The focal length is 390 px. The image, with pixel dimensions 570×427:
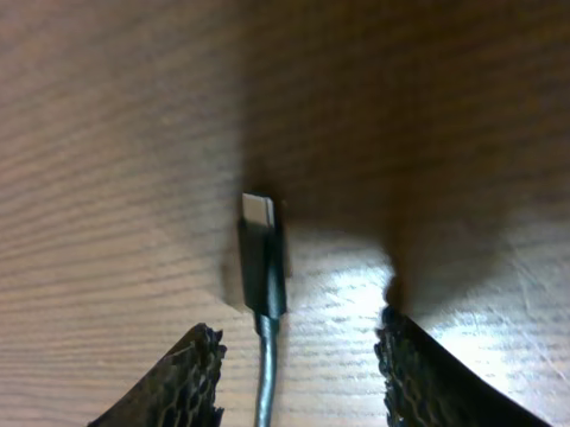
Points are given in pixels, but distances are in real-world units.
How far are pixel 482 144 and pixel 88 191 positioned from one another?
0.316 ft

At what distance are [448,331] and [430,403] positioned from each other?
3.7 centimetres

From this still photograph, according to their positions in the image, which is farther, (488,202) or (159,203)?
(159,203)

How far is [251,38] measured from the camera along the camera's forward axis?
0.075 m

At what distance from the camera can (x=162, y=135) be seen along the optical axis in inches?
3.56

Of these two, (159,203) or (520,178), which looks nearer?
(520,178)

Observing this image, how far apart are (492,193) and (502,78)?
2.2 cm

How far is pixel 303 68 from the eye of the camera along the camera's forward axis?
7.5 cm

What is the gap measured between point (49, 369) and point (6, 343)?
0.019m

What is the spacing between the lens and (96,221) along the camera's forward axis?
0.108 metres

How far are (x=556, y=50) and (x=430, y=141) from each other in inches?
0.96

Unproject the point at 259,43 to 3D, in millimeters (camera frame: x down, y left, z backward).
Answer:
(-33, 5, -75)

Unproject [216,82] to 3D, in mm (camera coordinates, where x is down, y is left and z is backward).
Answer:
(-28, 14, -81)

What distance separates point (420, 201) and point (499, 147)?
0.018 meters

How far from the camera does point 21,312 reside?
0.451 ft

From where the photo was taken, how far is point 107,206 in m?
0.105

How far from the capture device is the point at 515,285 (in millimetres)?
84

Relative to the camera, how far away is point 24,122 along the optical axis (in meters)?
0.099

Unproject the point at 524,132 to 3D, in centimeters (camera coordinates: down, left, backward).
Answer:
(-1.5, -4.4, -7.0)

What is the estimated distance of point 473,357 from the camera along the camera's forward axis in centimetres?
9.6
